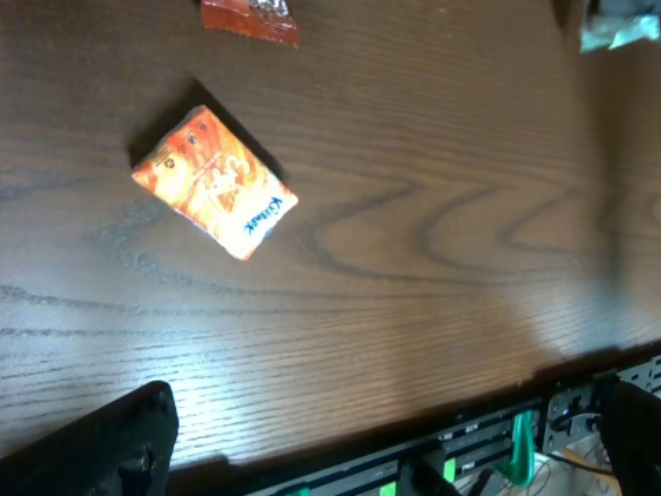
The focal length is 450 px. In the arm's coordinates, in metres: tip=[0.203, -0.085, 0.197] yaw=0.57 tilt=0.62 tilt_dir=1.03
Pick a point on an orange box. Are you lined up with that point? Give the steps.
Orange box: at (201, 171)
Going straight down, the gripper lands at: (195, 246)
Offset right in the picture ≈ -0.001 m
Offset up in the picture ≈ 0.045 m
Picture right, in the arm's axes = (cos(yaw), sin(yaw)) = (cos(0.57), sin(0.57)) = (0.842, 0.540)
Picture up, in the arm's axes = (-sin(yaw), cos(yaw)) = (-0.540, 0.842)
Move = offset right · picture right + offset up · picture up = -0.001 · (0.842, 0.540) + 0.045 · (-0.540, 0.842) = (-0.025, 0.037) m
New position = tip + move = (0.203, -0.085) + (-0.025, 0.037) = (0.178, -0.048) m
Length of the move = √((-0.025)² + 0.037²) = 0.045 m
Lined up (within 0.02 m)? 0.045 ≥ 0.02, so no
